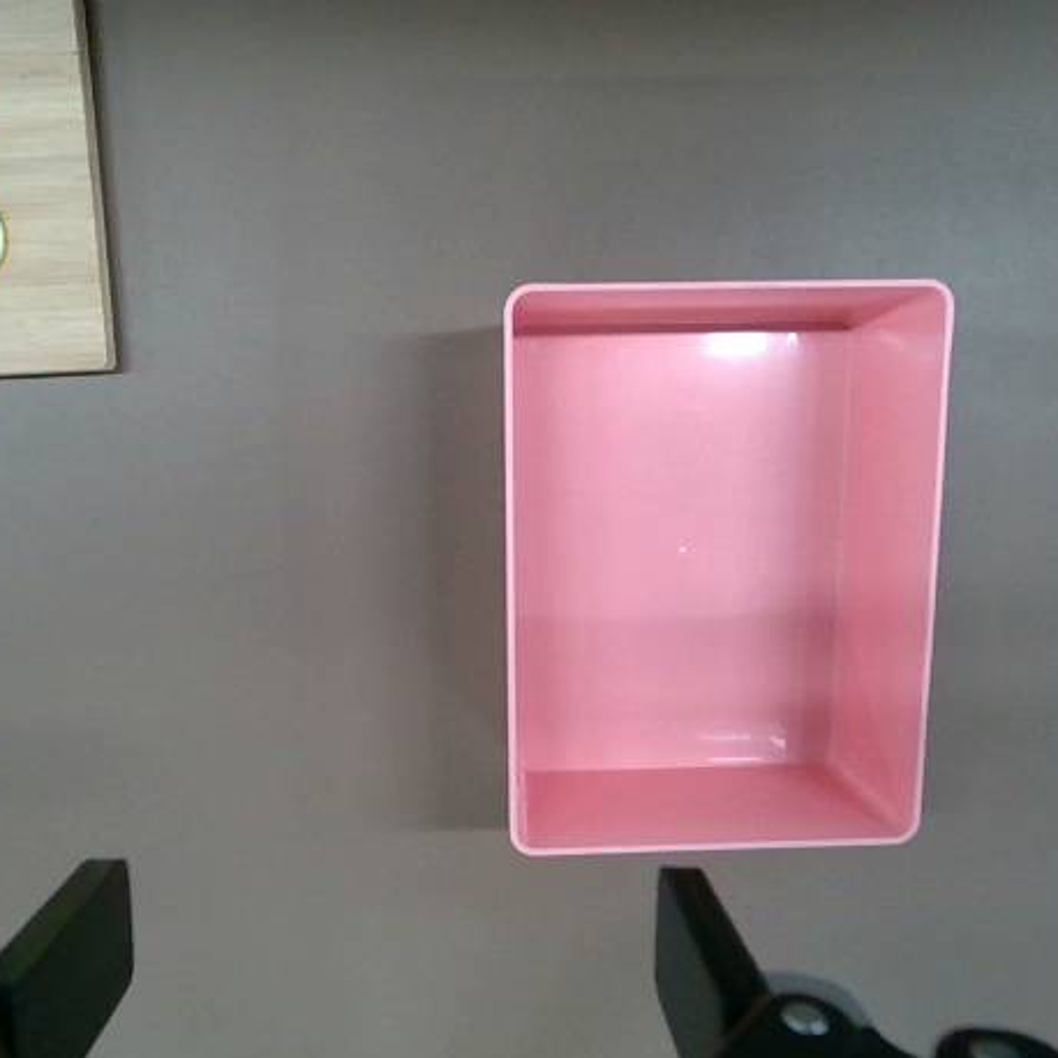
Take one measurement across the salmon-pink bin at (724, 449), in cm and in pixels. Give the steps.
Actual size: about 25.5 cm
Opposite edges: (506, 568), (936, 565)
Size in the image = sqrt((936 - 506)^2 + (568 - 565)^2) = 430 px
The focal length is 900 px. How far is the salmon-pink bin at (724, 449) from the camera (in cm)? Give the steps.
Distance from the camera = focal length * actual size / size in the image = 900 * 25.5 / 430 = 53.4 cm
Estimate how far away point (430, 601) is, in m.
0.59
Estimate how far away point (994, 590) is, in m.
0.60
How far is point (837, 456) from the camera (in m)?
0.58
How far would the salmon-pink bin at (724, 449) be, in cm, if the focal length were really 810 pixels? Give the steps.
Distance from the camera = focal length * actual size / size in the image = 810 * 25.5 / 430 = 48.0 cm
